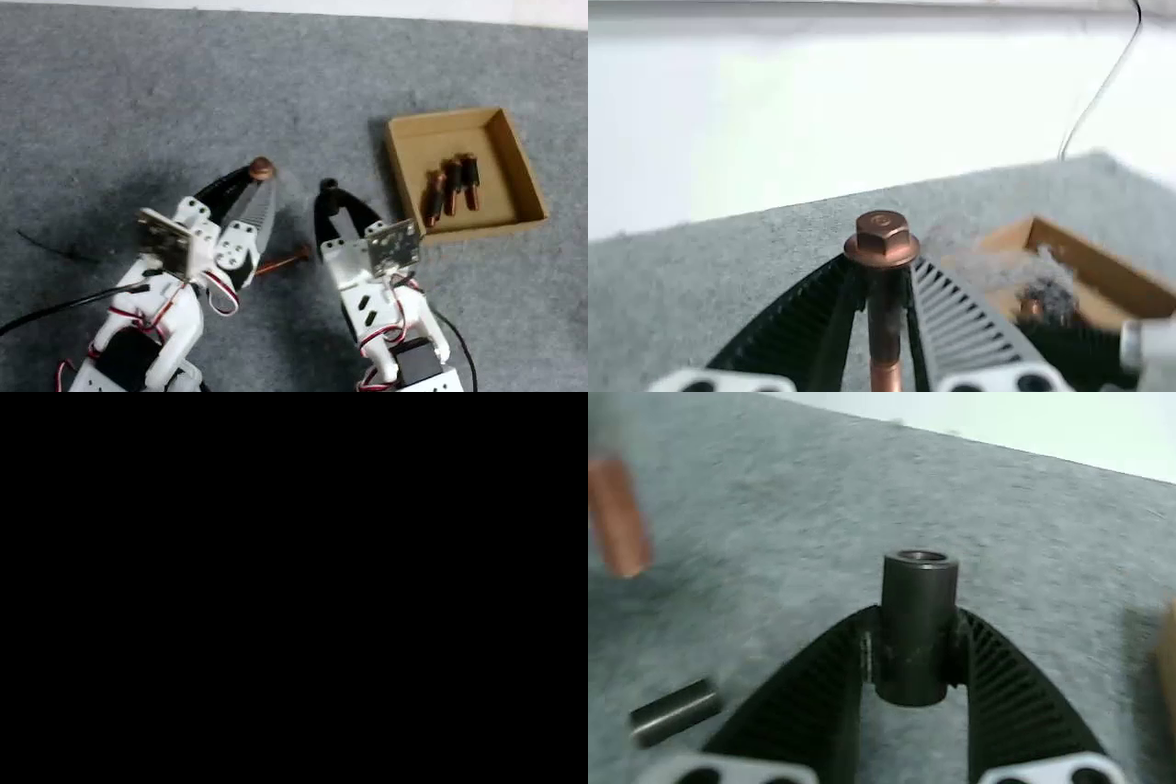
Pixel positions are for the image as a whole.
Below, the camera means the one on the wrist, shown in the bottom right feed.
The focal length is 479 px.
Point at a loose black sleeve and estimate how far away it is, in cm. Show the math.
Position in the image: (674, 711)
Edges: (666, 694), (683, 730)
Apparent span = √((683 − 666)² + (730 − 694)²) = 40 px
Actual span ≈ 1.7 cm
Distance = focal length × actual span ÷ apparent span = 479 × 1.7 ÷ 40 = 20.4 cm
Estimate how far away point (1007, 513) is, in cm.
37.6
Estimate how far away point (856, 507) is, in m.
0.369
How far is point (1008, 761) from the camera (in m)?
0.080
